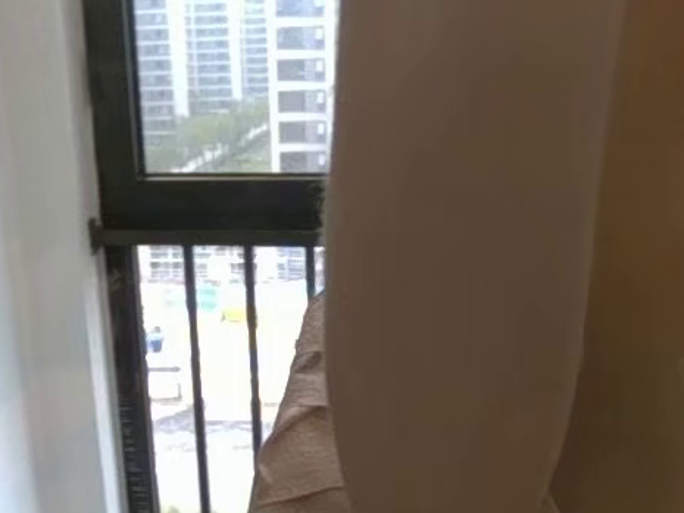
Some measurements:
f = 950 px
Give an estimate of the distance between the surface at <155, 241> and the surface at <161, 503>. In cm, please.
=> My estimate is 56.6 cm.
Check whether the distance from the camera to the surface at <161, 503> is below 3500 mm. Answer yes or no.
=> Yes.
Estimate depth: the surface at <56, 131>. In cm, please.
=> About 176.2 cm from the camera.
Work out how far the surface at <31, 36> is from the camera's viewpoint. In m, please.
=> 1.723 m.
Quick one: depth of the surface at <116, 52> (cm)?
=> That's 181.2 cm.
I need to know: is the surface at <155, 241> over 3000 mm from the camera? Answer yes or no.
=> No.
